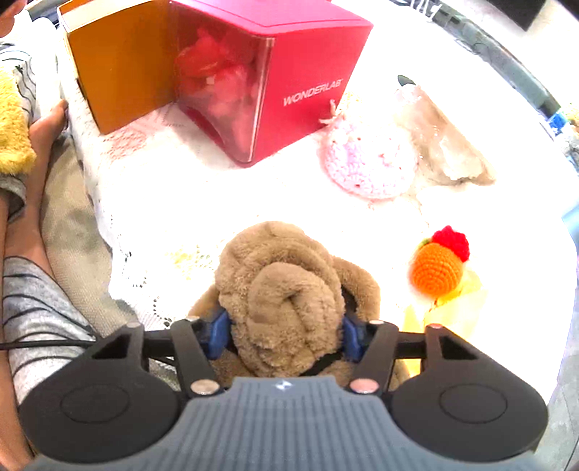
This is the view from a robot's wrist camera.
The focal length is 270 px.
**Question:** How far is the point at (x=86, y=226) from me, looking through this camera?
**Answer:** Somewhere near 9 inches.

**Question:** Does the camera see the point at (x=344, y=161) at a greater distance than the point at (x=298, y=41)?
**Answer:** yes

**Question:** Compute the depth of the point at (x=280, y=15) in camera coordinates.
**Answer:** 5 inches, roughly.

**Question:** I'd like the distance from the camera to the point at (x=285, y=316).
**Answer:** 4 inches from the camera.

